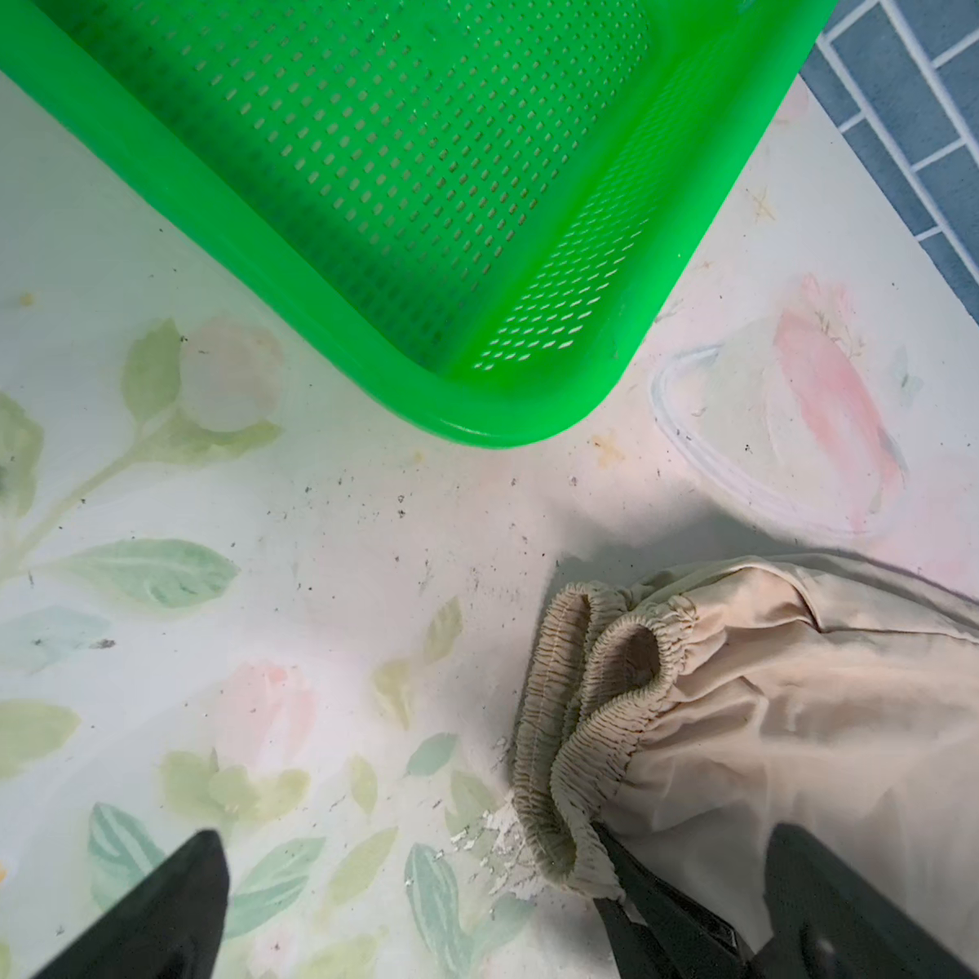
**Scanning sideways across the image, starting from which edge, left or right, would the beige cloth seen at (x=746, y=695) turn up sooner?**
right

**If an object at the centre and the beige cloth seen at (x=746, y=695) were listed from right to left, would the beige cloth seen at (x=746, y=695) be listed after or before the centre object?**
before

